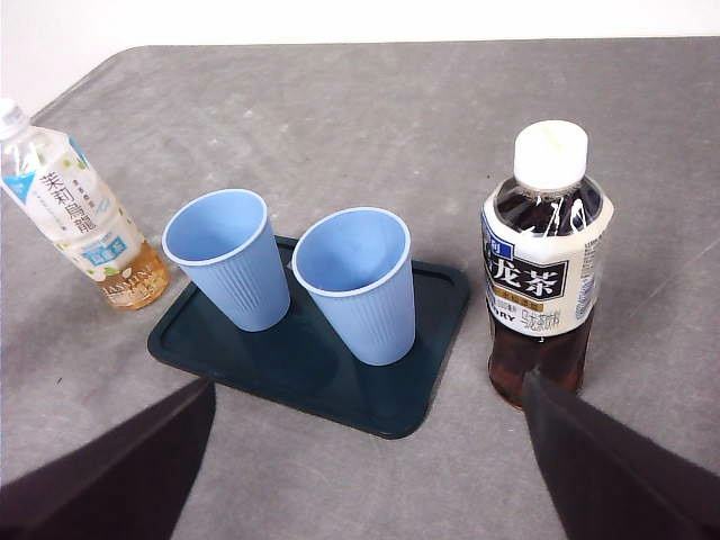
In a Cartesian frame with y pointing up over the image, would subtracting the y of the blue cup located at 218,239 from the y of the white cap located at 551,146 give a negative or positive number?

positive

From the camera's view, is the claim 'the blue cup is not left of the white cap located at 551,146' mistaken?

yes

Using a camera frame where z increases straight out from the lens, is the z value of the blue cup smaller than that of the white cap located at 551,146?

no

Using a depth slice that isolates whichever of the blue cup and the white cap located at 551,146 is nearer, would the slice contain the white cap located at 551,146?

yes

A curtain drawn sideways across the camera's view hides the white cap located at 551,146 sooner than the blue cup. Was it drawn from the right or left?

right

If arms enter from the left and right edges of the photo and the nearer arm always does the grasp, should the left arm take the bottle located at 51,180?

yes

